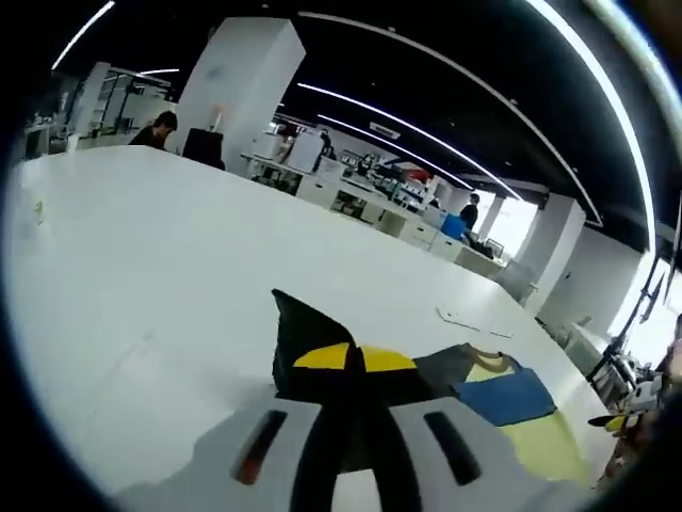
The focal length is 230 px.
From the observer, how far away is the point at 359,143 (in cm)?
551.1

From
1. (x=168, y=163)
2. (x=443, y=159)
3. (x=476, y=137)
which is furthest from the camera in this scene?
(x=443, y=159)

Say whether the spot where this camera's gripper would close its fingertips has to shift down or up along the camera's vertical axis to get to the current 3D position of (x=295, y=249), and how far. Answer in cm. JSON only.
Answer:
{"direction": "up", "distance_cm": 5.6}

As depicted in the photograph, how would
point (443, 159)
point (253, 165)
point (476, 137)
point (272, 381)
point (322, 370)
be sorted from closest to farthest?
1. point (322, 370)
2. point (272, 381)
3. point (253, 165)
4. point (476, 137)
5. point (443, 159)

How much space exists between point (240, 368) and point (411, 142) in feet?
20.749

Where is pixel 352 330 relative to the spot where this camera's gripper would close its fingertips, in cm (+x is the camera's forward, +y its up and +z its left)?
(19.6, -6.6, -0.4)

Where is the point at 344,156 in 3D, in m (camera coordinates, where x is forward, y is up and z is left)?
(5.402, 2.428, 0.167)

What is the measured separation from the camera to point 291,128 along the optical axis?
4.797 metres

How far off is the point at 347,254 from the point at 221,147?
1.891 metres

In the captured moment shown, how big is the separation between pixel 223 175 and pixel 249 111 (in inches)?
61.13

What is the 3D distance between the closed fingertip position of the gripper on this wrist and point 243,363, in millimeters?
142

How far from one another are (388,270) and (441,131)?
4700 mm

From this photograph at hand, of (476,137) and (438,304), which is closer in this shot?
(438,304)

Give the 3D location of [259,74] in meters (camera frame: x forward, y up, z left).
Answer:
(1.594, 1.777, 0.921)

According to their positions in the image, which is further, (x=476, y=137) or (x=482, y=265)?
(x=476, y=137)

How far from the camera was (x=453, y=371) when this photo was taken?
0.294 meters

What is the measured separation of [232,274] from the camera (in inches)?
12.45

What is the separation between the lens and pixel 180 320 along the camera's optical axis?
0.192m

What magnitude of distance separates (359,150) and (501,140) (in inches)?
143.21

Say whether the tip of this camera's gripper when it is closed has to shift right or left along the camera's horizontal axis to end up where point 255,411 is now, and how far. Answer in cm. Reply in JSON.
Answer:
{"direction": "left", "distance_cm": 3.0}

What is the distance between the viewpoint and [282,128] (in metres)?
4.794

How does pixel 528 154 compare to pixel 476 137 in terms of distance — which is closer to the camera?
pixel 528 154

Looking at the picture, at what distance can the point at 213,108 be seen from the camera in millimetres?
1590

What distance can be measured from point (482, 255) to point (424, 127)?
3308 mm

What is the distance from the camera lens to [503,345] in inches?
17.64

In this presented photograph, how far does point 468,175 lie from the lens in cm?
552.2

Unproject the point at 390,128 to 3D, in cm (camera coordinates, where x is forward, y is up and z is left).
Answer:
(522.4, 321.8, -102.9)
